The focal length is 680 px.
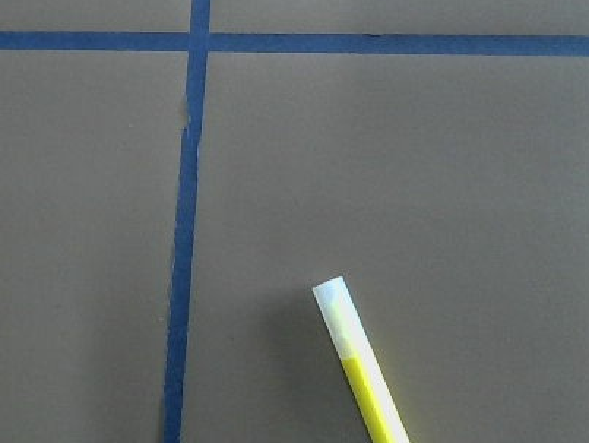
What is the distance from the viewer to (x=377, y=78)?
0.336 m

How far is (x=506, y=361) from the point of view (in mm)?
323

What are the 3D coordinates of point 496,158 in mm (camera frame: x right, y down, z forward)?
(97, -31, 329)

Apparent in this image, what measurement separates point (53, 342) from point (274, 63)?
180 mm

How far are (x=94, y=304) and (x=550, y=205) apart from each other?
22.8 cm

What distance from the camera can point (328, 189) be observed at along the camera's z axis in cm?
33.5

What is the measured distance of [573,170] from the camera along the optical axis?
32.6 centimetres

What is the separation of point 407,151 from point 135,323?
0.160 metres

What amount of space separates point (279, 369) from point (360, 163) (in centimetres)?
10.7

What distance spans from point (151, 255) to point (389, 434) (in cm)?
14.2

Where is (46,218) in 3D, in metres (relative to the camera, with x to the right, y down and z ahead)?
(-0.128, -0.001, 0.346)

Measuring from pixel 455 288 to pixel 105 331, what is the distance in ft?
0.566

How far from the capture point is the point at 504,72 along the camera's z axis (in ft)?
1.087

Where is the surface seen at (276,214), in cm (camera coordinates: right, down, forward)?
(-0.9, -0.4, 33.6)

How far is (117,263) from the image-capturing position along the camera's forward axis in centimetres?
34.1

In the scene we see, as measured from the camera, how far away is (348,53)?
1.110ft

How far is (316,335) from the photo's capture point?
33.1 cm

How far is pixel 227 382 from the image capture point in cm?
33.3
